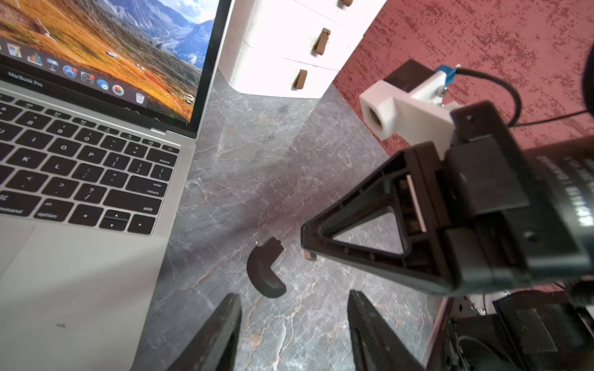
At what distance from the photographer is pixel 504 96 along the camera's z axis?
1.470ft

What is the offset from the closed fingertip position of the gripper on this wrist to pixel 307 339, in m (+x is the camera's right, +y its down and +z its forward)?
(0.013, 0.098, 0.118)

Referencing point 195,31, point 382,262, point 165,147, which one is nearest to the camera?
point 382,262

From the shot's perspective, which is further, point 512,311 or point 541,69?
point 541,69

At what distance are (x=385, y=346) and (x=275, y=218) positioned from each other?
0.217 meters

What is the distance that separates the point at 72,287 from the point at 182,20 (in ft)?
0.744

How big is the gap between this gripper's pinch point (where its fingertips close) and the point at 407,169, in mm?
83

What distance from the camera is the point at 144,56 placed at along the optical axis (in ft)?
0.681

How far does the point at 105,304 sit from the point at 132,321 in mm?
21

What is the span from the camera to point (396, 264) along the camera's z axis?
0.100 metres

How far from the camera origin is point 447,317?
331 millimetres

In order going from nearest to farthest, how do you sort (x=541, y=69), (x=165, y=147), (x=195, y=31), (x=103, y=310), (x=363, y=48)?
(x=103, y=310) < (x=195, y=31) < (x=165, y=147) < (x=541, y=69) < (x=363, y=48)

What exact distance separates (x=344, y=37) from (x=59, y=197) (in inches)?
18.42

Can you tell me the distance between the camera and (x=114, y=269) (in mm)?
160

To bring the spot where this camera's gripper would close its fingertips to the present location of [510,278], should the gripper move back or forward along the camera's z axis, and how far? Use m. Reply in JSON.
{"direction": "back", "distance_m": 0.026}

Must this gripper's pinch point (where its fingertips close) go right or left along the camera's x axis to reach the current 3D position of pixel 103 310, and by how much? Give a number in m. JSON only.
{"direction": "left", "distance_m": 0.134}

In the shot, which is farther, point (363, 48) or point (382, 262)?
point (363, 48)

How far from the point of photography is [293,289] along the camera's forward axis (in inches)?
9.26

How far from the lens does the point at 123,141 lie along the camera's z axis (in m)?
0.215

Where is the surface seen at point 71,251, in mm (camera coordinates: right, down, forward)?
(-164, 46, 153)

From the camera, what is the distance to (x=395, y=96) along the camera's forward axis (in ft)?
0.468

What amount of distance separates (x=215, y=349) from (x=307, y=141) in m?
0.370

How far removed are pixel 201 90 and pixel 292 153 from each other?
17.1cm

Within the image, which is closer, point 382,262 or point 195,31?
point 382,262

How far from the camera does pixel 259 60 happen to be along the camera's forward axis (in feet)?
1.131

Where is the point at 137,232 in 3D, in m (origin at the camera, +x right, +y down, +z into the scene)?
(-0.136, 0.039, 0.180)

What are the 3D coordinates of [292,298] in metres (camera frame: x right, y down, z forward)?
(-0.002, 0.117, 0.229)
